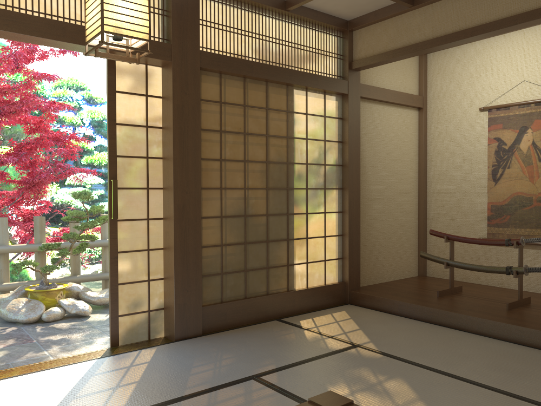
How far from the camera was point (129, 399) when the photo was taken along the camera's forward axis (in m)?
2.76

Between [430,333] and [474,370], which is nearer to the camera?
[474,370]

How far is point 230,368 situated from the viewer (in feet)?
10.6

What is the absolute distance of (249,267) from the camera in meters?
4.40

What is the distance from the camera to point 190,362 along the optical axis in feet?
11.0

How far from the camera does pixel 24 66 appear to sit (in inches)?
275

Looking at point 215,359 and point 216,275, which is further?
point 216,275

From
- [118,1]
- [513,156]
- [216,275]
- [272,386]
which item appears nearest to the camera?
[118,1]

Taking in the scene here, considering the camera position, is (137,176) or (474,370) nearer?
(474,370)

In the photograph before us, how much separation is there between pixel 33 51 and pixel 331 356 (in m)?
6.02

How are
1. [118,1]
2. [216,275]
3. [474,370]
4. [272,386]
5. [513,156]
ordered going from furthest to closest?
1. [513,156]
2. [216,275]
3. [474,370]
4. [272,386]
5. [118,1]

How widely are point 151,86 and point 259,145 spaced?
1.11 meters

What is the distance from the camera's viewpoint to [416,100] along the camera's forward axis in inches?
229

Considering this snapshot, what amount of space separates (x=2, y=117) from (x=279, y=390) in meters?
4.89

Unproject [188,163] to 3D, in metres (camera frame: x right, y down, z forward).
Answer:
(-0.67, -0.32, 3.90)

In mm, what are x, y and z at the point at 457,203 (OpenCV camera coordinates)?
(2213, 3, 5656)

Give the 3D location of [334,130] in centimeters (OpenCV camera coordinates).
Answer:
(67, -76, 507)

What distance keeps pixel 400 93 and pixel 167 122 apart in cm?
300

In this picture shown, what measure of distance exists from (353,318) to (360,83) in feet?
8.12

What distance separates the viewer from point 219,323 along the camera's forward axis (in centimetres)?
416

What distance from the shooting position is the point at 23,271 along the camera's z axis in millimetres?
8989

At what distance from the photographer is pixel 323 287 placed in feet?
16.2

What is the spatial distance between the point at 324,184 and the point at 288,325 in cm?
152
